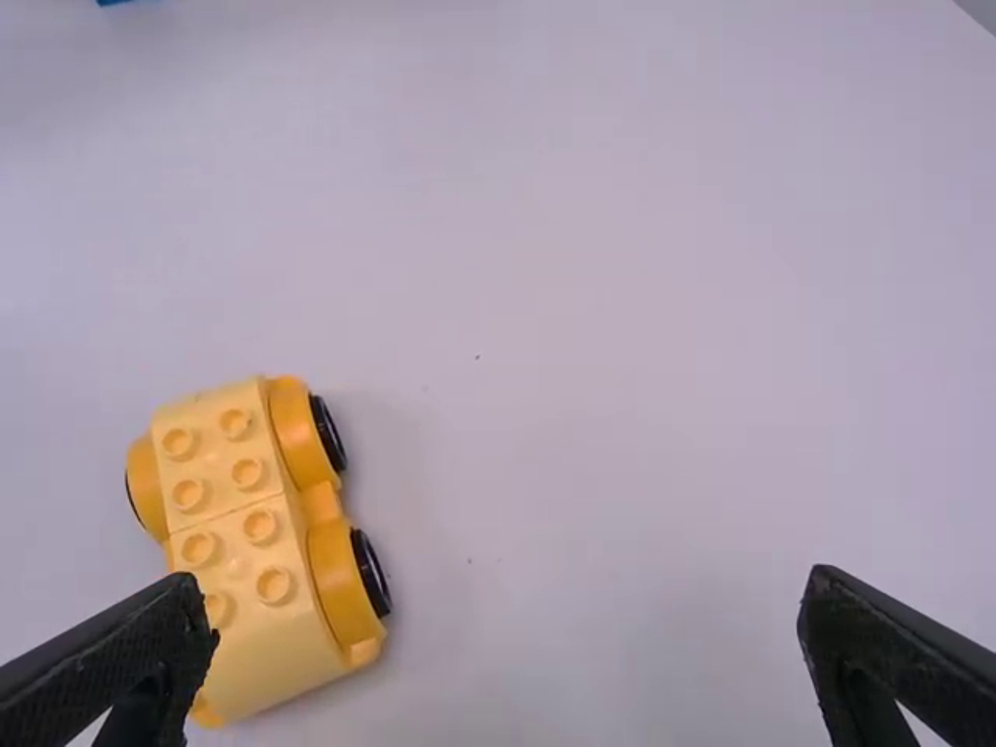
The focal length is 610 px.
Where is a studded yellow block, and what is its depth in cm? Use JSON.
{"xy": [234, 478], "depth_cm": 16.4}
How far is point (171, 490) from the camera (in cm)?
16.3
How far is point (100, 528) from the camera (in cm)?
20.0
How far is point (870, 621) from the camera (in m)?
0.077
